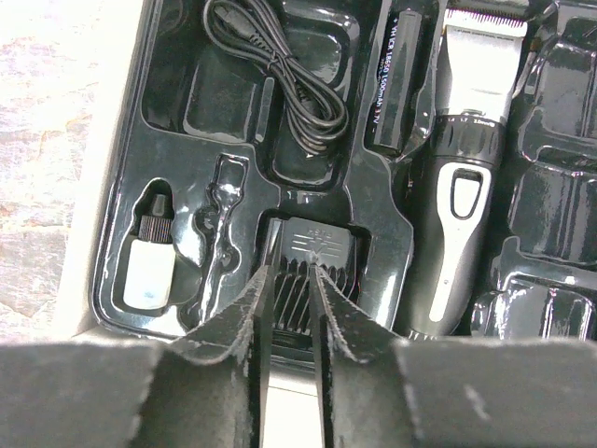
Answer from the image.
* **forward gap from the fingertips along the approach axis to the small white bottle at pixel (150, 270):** 1.3 cm
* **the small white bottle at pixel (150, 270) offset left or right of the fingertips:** Left 6.6 cm
